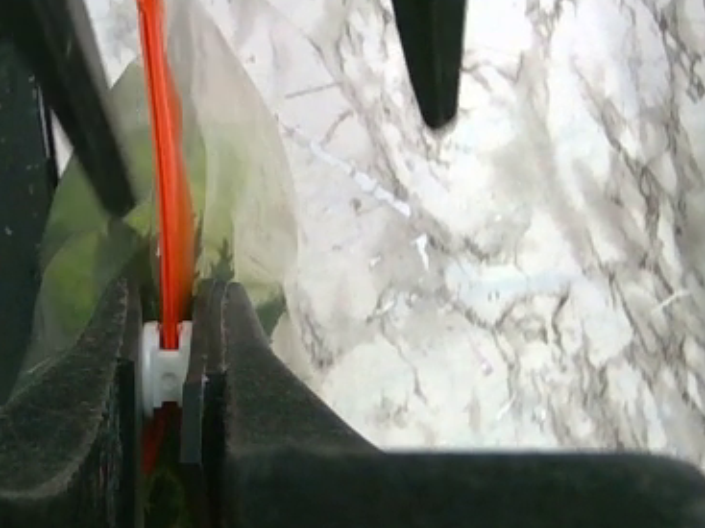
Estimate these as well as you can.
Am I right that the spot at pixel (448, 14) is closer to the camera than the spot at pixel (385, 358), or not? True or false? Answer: True
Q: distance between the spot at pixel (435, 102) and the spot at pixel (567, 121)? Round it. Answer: Approximately 0.32 metres
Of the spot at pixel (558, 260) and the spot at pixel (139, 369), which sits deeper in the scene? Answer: The spot at pixel (558, 260)
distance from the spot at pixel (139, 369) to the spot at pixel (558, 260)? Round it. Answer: Approximately 0.37 metres
